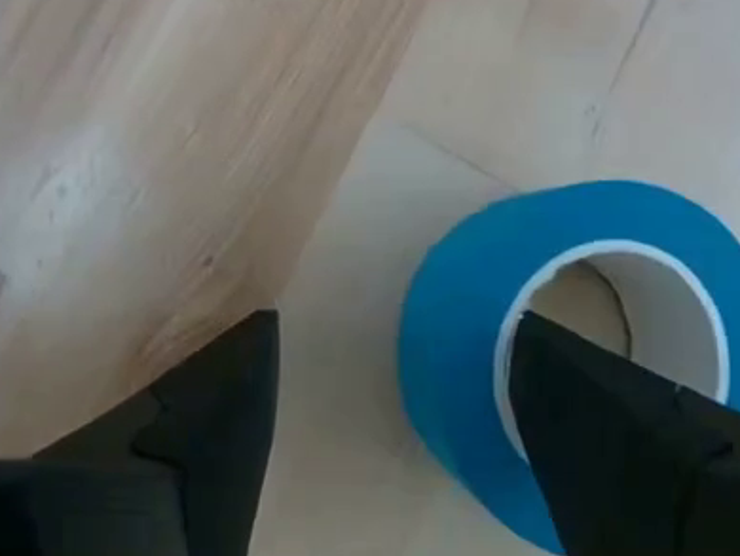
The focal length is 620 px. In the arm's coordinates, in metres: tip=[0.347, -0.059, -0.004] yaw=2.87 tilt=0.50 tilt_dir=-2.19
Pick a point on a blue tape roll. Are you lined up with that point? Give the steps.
Blue tape roll: at (477, 270)
Going straight down, the gripper lands at: (386, 333)
Offset right in the picture ~ 0.013 m
Offset up in the picture ~ 0.012 m
Picture right, in the arm's axes = (cos(yaw), sin(yaw)) = (cos(2.87), sin(2.87)) = (-0.963, 0.268)
Picture up, in the arm's axes = (-sin(yaw), cos(yaw)) = (-0.268, -0.963)
Move = offset right * picture right + offset up * picture up = 0.013 * (-0.963, 0.268) + 0.012 * (-0.268, -0.963) = (-0.016, -0.008) m
Target = tip + move = (0.347, -0.059) + (-0.016, -0.008) = (0.331, -0.067) m
Distance to move = sqrt((-0.016)**2 + (-0.008)**2) = 0.018 m
Lined up (within 0.02 m)? 0.018 < 0.02, so yes
